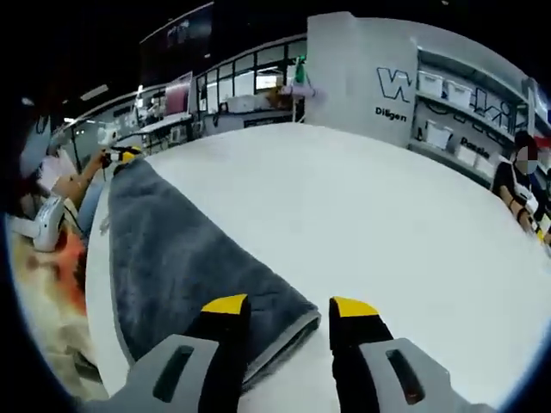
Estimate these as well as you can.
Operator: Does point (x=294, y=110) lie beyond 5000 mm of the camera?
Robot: no
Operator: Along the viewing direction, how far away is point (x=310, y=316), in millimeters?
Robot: 129 mm
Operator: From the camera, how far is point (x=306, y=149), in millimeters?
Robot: 575 mm
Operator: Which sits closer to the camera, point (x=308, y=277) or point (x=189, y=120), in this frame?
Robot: point (x=308, y=277)
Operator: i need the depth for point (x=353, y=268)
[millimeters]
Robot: 188 mm
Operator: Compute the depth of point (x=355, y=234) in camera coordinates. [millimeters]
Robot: 234 mm
